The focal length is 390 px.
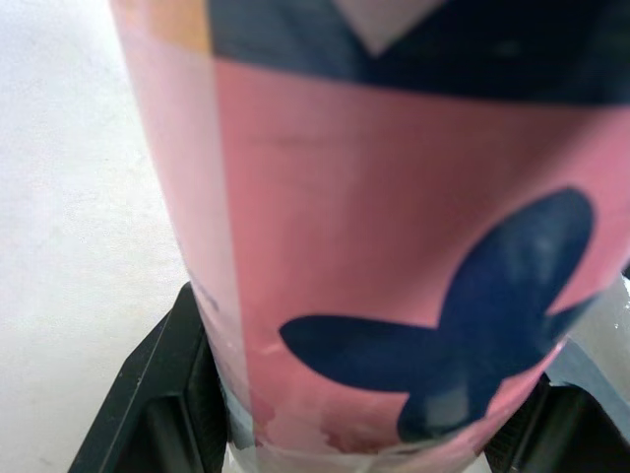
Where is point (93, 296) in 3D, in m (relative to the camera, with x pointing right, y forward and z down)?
(-0.065, 0.112, 0.017)

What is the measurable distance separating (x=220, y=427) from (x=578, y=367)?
2.41 inches

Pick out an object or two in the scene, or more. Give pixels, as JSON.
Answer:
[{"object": "tube", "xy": [374, 247]}]

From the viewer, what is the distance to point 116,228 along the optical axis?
0.121m

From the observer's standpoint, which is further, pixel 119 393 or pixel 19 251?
pixel 19 251

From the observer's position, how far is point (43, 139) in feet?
0.423

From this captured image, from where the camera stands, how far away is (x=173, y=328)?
0.217ft

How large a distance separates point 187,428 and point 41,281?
80mm

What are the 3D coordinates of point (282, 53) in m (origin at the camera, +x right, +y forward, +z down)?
(-0.004, 0.041, -0.019)

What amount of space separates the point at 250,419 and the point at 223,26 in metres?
0.057

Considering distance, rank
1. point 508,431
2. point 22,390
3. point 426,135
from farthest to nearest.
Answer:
point 22,390, point 508,431, point 426,135

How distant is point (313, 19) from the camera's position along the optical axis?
1.53 inches

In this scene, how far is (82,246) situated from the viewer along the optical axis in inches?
4.60

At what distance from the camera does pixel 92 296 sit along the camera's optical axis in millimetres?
112

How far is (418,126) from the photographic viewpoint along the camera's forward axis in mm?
42

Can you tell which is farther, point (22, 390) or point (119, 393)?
point (22, 390)

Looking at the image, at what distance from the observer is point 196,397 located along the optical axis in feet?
0.198
